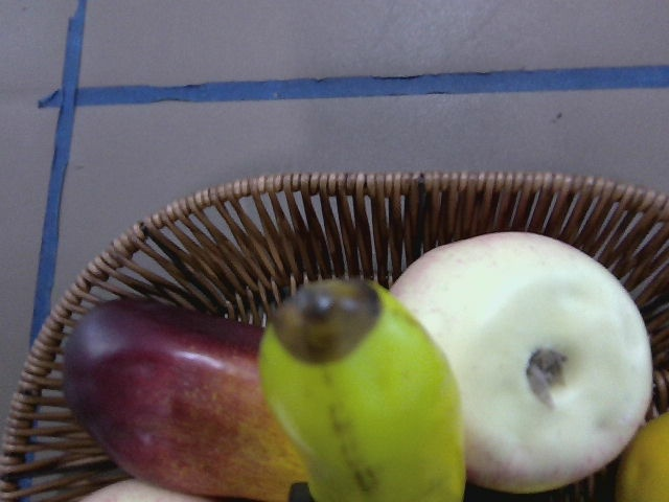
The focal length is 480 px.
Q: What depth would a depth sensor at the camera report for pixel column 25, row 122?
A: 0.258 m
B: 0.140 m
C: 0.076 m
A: A
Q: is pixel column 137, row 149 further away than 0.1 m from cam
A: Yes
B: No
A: A
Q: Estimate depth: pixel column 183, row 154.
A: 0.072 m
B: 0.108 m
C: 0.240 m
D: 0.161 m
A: C
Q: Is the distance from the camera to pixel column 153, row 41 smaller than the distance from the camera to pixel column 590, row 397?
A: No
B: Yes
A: A
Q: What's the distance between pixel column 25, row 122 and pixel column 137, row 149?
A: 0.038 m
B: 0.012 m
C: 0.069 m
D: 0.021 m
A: C
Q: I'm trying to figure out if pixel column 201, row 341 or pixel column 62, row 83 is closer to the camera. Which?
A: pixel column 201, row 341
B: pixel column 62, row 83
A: A
